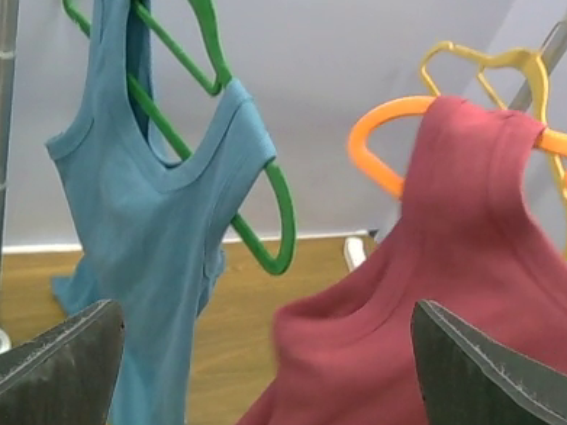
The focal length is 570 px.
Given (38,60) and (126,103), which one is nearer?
(126,103)

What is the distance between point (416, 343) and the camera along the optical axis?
0.482ft

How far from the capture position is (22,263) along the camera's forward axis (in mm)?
768

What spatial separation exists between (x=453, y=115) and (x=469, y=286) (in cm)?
10.1

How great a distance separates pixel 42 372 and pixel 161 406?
1.559 ft

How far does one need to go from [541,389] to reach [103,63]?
1.675ft

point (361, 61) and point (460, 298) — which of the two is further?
point (361, 61)

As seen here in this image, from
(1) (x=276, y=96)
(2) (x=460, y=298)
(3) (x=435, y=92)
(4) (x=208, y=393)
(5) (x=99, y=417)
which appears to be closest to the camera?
(5) (x=99, y=417)

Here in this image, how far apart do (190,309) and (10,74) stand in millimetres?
229

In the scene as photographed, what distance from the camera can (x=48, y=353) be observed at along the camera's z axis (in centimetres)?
10.6

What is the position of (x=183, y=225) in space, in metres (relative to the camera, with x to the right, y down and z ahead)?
(-0.083, 0.011, 0.475)

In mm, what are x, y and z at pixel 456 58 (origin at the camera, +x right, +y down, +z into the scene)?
(274, -243, 909)

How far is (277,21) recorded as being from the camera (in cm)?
72.7

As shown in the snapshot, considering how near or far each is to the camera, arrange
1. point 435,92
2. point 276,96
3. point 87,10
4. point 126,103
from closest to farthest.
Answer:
point 126,103 < point 87,10 < point 276,96 < point 435,92

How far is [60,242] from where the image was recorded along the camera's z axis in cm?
81.3

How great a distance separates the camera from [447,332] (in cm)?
12.0

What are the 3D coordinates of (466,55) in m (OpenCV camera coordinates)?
(0.234, -0.200, 0.734)

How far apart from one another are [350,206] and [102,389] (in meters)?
0.932

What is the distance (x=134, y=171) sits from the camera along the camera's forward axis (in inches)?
20.90

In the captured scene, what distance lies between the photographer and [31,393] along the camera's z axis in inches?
3.83

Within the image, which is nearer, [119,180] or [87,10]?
[119,180]

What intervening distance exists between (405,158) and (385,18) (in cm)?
29.6

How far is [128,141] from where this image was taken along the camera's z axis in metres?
0.533
